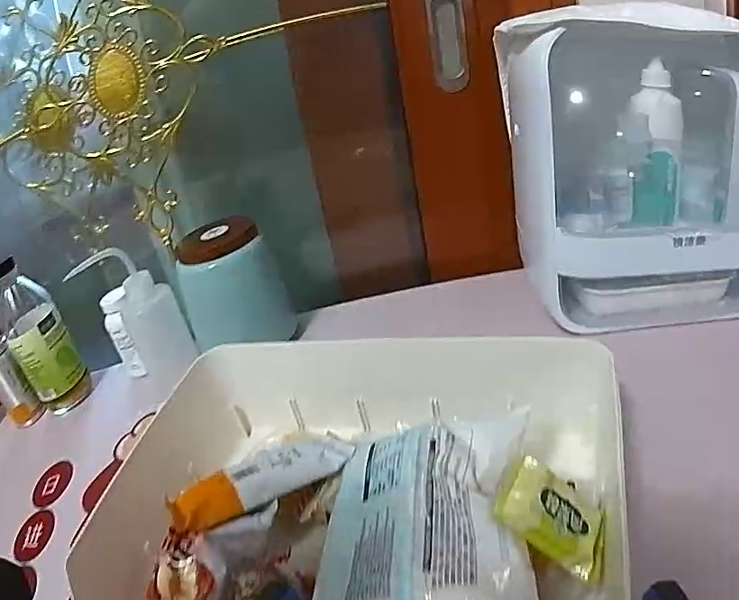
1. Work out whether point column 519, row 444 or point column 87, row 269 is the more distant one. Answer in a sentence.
It would be point column 87, row 269.
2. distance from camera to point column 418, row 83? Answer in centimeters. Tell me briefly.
Looks like 55.7 centimetres.
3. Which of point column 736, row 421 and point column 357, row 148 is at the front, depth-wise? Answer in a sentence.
The closer one is point column 736, row 421.
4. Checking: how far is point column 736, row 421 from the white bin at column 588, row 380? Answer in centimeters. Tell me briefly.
Just about 14.7 centimetres.
